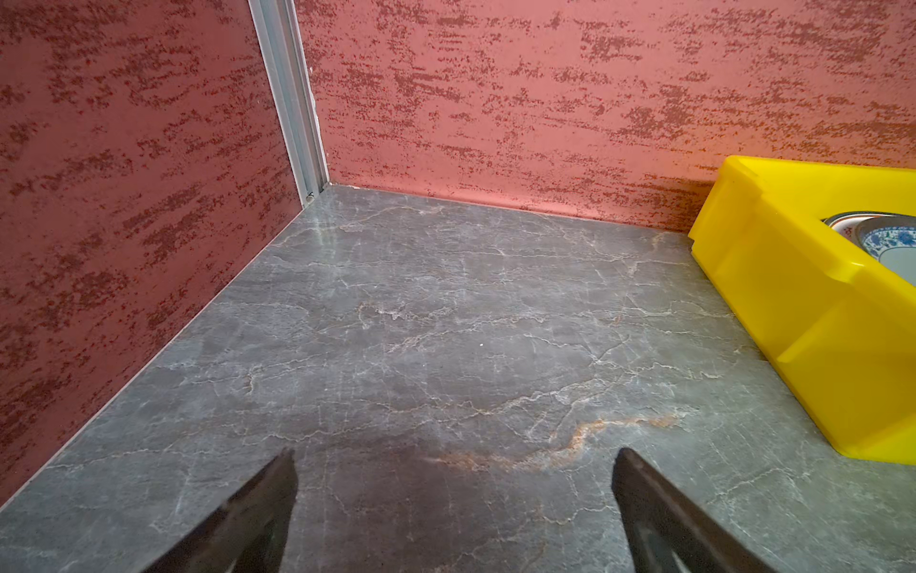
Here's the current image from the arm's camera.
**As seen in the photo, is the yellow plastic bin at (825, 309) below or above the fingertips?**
Above.

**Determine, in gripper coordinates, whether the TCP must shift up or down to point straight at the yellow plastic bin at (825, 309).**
Down.

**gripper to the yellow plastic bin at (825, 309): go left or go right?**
Right.

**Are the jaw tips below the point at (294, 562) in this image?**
No.

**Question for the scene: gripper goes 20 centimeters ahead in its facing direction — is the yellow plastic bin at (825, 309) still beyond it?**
No.

